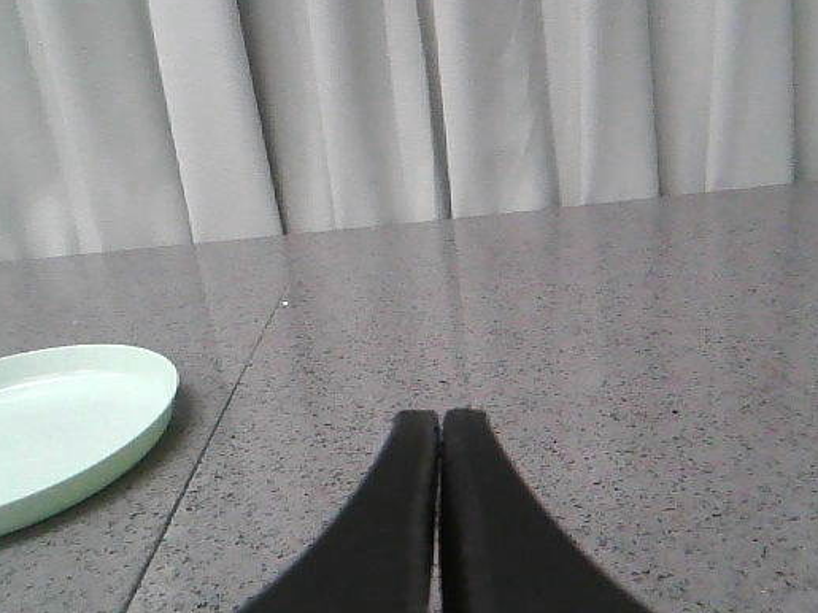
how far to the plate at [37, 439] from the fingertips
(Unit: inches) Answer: I'd put it at 15.2 in.
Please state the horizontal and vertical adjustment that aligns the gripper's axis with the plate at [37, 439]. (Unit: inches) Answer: You'd move 8.5 in left and 6.7 in down.
